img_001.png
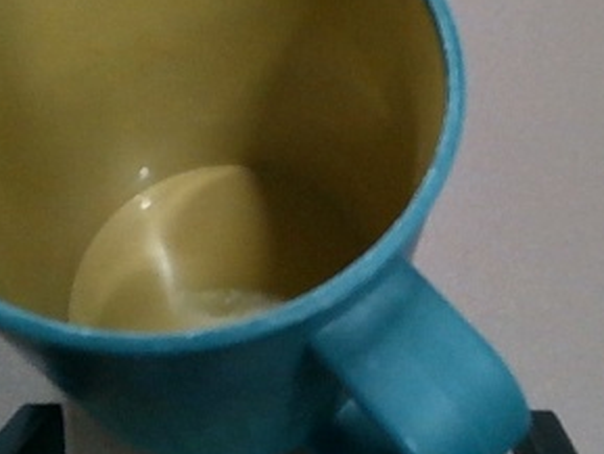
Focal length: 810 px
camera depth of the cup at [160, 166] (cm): 20.0
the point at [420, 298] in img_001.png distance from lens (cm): 10.6
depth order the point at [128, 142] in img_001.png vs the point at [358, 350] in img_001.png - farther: point at [128, 142] in img_001.png
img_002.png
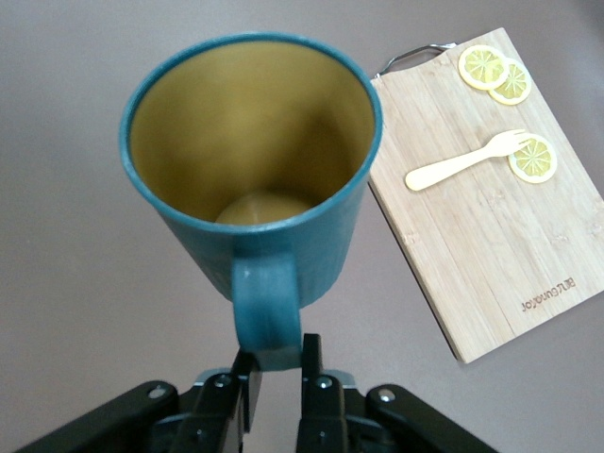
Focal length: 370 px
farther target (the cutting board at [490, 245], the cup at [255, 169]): cutting board
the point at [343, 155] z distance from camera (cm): 13.4
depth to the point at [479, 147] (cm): 42.1
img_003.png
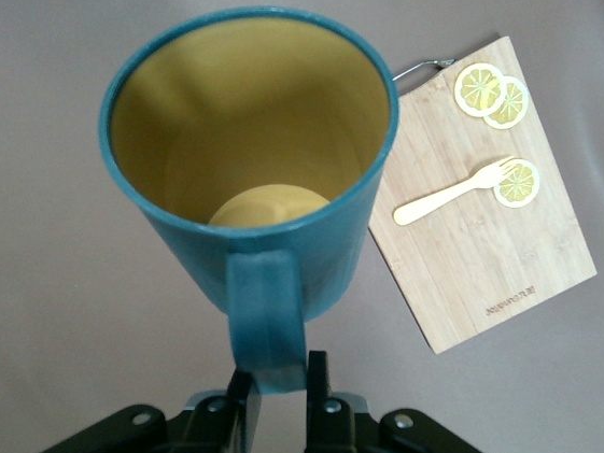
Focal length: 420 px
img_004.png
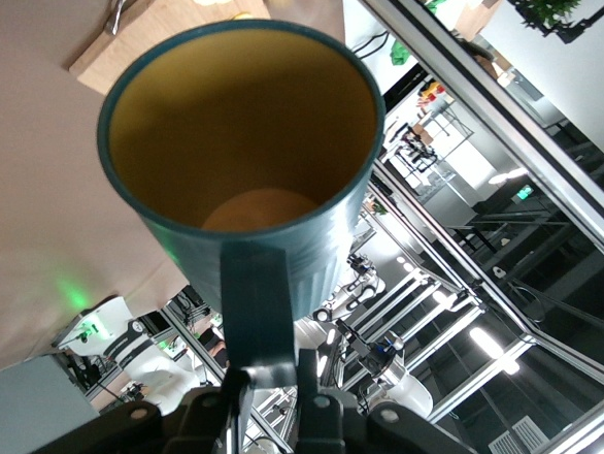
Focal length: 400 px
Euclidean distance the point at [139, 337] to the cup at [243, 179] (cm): 113.9
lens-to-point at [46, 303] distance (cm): 87.3
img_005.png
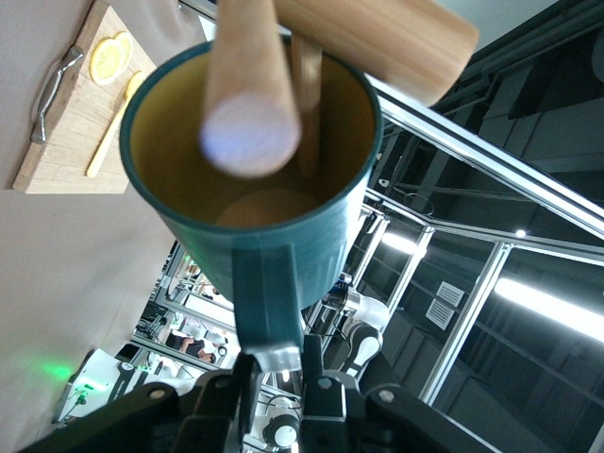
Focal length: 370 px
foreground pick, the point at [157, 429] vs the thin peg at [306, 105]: point at [157, 429]
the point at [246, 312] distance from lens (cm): 9.3
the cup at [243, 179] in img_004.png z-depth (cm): 17.4
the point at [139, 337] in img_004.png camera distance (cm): 116.2
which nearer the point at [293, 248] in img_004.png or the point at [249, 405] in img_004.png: point at [293, 248] in img_004.png
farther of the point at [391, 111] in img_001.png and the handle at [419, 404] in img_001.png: point at [391, 111] in img_001.png
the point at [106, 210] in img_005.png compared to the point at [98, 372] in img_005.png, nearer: point at [106, 210] in img_005.png
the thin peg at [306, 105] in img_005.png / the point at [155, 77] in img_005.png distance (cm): 5.0
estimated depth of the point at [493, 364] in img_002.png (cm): 39.8
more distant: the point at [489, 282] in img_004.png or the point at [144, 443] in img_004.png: point at [489, 282] in img_004.png
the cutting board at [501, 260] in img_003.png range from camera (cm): 53.1
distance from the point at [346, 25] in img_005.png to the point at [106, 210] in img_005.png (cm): 75.8
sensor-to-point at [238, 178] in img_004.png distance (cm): 17.2
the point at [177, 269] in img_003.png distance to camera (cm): 53.4
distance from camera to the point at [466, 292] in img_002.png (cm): 39.4
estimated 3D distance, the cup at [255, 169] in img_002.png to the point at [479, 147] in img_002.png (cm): 35.0
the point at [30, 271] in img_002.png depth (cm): 38.0
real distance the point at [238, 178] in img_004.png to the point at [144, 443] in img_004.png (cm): 10.5
